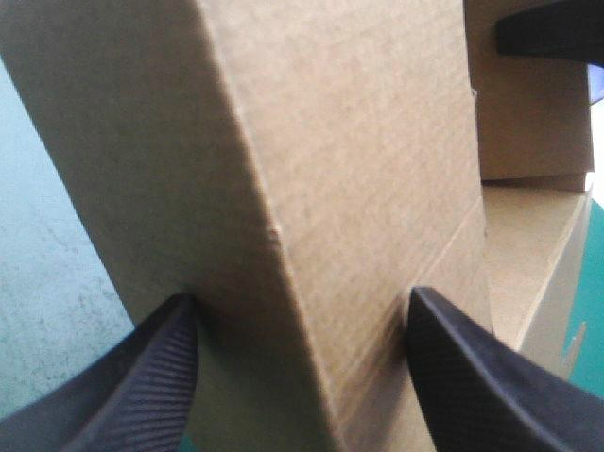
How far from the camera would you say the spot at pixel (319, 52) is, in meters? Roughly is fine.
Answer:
The camera is 0.09 m from the spot at pixel (319, 52).
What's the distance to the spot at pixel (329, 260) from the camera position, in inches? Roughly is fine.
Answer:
About 4 in.
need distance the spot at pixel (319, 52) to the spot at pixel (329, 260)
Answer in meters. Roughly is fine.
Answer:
Around 0.04 m, point to point.
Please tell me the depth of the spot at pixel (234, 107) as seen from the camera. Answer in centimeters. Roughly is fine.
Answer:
It's 7 cm away.
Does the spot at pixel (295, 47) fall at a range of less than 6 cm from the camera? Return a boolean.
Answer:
False
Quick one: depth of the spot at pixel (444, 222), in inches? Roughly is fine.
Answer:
It's about 6 in away.
